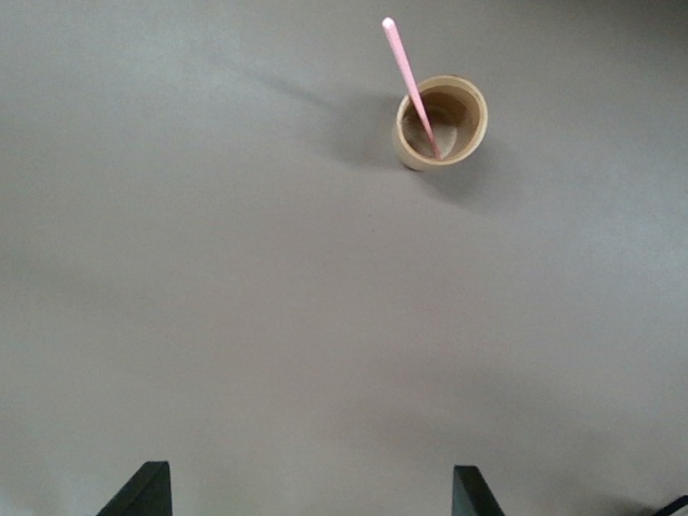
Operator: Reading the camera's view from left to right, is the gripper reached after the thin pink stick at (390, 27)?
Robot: no
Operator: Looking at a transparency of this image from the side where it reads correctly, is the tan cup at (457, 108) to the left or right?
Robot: right
